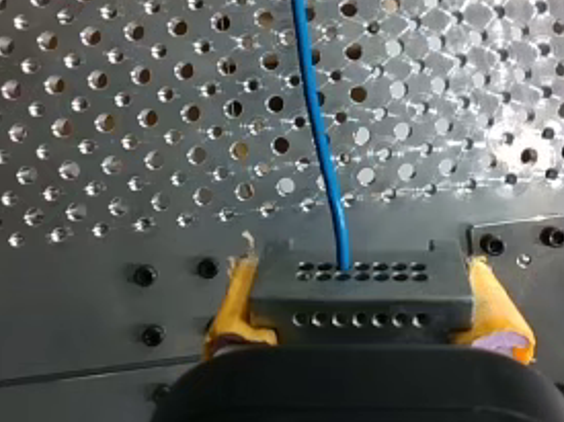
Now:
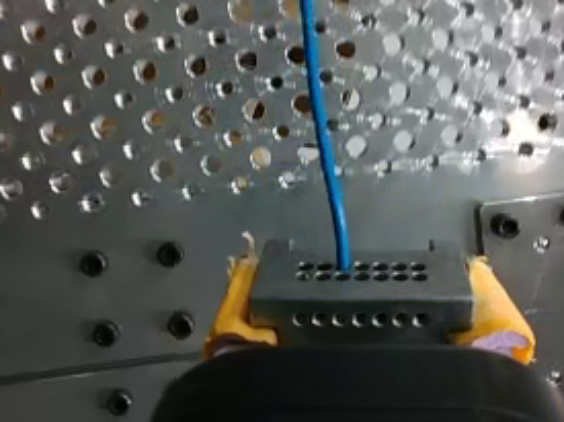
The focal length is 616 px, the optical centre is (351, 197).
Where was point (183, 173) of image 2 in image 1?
[221, 199]
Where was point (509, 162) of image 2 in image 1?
[496, 190]
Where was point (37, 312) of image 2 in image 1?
[97, 315]
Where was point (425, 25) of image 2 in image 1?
[425, 74]
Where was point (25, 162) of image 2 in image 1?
[89, 190]
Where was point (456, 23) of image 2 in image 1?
[452, 72]
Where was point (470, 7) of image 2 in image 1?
[464, 58]
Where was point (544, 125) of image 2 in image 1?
[526, 159]
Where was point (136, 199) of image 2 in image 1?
[181, 221]
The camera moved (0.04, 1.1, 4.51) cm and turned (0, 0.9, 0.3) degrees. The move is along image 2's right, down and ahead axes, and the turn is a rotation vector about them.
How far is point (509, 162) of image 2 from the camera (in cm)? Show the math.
In image 1: (496, 190)
Lens distortion: small
Without the rotation = (496, 190) rotated by (0, -0.9, -0.3) degrees = (486, 189)
Disparity in y = 189 − 162 = 27 px
Pixels from centre = 189 − 197 = -8 px
Depth = (focal length × move down − pixels from centre × move ahead) / disparity = (616 × 1.1 − (-8) × 4.51) / 27 = (677.6 − (-36.08)) / 27 = 713.68 / 27 = 26.4 cm
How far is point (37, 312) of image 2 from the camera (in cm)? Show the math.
In image 1: (97, 315)
Lens distortion: small
Without the rotation = (97, 315) rotated by (0, -0.9, -0.3) degrees = (86, 317)
Disparity in x = 86 − 37 = 49 px
Pixels from centre = 86 − 351 = -265 px
Depth = (focal length × move right − pixels from centre × move ahead) / disparity = (616 × 0.04 − (-265) × 4.51) / 49 = (24.64 − (-1195.15)) / 49 = 1219.79 / 49 = 24.9 cm
